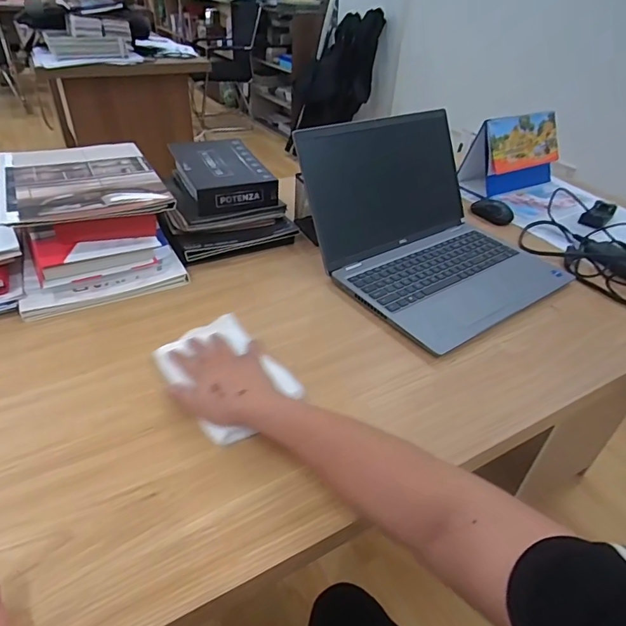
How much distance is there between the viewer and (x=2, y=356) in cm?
57.8

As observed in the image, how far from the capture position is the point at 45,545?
1.279 ft

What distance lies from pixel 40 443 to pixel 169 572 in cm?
20.5

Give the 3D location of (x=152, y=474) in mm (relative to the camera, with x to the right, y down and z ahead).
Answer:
(-158, 158, 449)

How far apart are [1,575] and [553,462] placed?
4.508ft

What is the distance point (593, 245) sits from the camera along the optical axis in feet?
2.785

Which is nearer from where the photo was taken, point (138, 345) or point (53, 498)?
point (53, 498)

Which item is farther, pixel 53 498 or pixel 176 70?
pixel 176 70

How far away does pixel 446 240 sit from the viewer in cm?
83.3

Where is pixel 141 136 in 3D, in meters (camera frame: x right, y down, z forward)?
(-0.810, -0.834, 2.168)

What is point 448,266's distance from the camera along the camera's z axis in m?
0.765

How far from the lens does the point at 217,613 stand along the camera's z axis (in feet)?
3.363

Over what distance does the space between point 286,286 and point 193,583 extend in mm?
447

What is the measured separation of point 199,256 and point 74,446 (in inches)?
14.28

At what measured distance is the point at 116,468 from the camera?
0.453 m

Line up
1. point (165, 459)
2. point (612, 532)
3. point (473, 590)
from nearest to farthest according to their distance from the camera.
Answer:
point (473, 590)
point (165, 459)
point (612, 532)

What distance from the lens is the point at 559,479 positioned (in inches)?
54.35

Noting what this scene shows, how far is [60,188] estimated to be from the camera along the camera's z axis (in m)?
0.666

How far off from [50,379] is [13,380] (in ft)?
0.134

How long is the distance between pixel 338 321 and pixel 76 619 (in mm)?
463

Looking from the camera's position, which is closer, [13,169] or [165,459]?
[165,459]

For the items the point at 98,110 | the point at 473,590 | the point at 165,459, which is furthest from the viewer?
the point at 98,110

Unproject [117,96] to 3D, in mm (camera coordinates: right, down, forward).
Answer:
(-879, -972, 2054)
